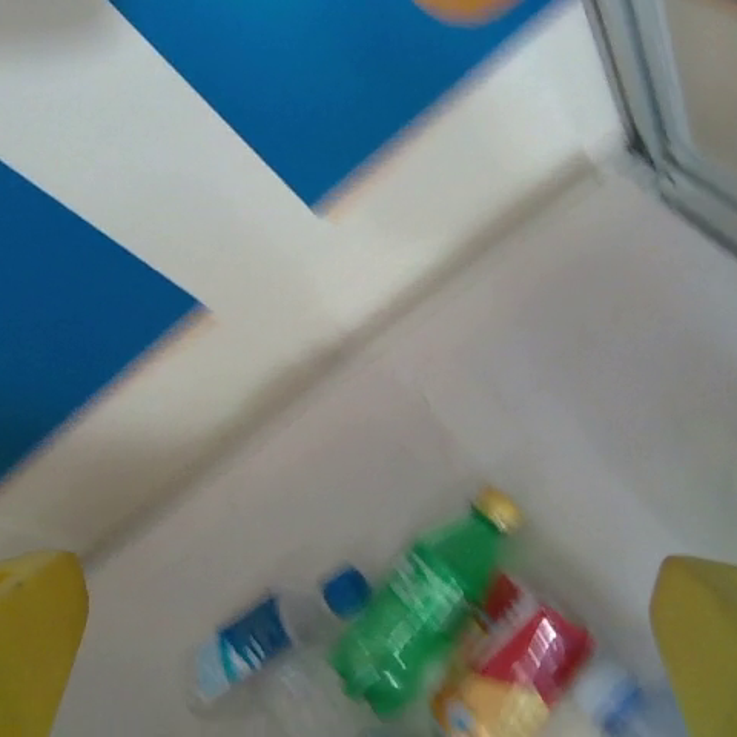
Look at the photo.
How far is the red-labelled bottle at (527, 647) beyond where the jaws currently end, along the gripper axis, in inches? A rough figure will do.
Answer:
6 in.
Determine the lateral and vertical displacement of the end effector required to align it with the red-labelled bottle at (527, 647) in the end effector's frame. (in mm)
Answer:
Right: 86 mm, down: 207 mm.
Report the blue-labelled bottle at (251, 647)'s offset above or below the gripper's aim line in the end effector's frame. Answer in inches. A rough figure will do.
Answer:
Down: 12 in.
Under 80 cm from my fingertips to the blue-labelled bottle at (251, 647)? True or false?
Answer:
True.
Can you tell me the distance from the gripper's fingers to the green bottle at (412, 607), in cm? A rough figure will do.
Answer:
30 cm.
